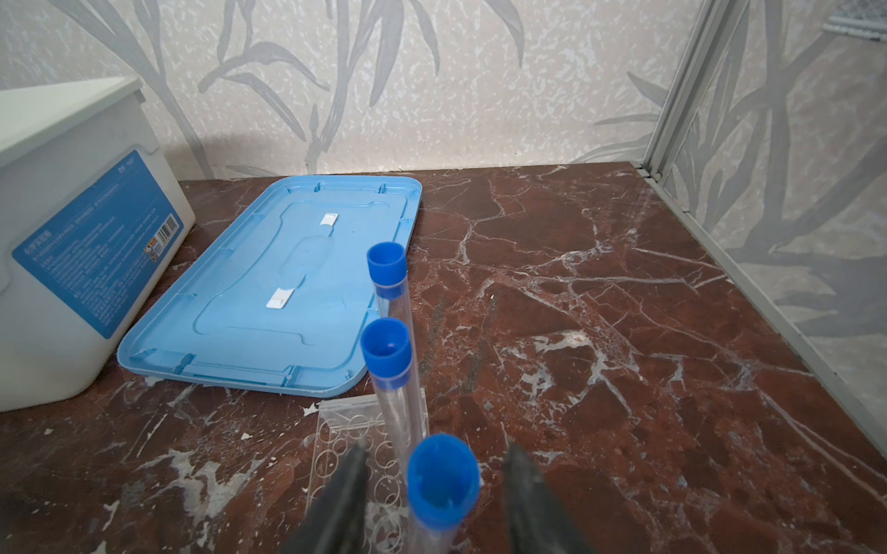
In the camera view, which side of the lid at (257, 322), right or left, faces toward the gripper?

right

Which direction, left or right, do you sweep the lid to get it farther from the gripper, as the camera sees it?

left

